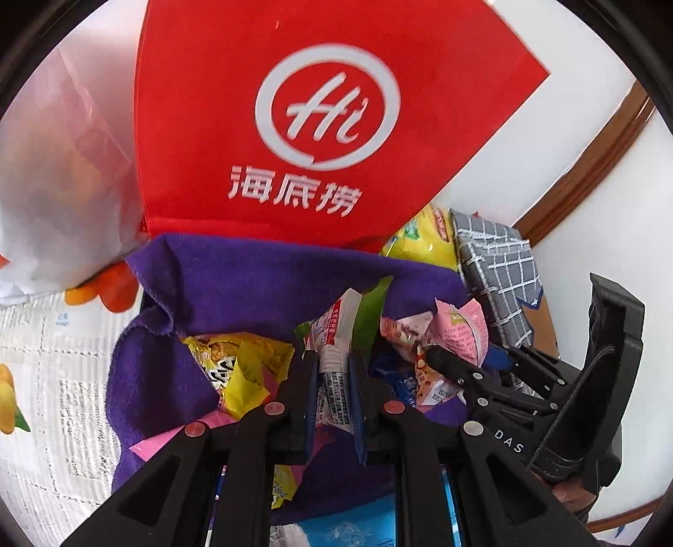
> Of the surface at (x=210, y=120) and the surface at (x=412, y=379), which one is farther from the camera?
surface at (x=412, y=379)
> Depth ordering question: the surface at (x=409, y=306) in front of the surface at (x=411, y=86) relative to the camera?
no
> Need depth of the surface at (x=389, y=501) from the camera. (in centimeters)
13.2
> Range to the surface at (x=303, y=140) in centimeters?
13.5
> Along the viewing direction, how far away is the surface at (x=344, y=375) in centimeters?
10.5
